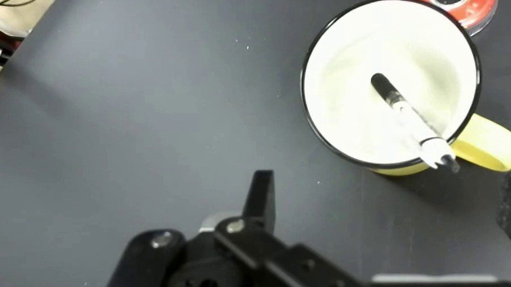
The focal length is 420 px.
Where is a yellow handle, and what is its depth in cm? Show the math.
Pixel: (487, 145)
Endpoints: (479, 165), (499, 124)
Size in the image = √((499 - 479)² + (165 - 124)²) = 46 px
Real size ≈ 2.4 cm
Distance = focal length · real size / size in the image = 420 · 2.4 / 46 = 21.9 cm
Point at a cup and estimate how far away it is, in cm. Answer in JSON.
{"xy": [393, 37], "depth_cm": 23.3}
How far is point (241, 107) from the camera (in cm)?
34.2
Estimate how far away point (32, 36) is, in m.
0.422
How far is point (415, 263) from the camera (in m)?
0.283
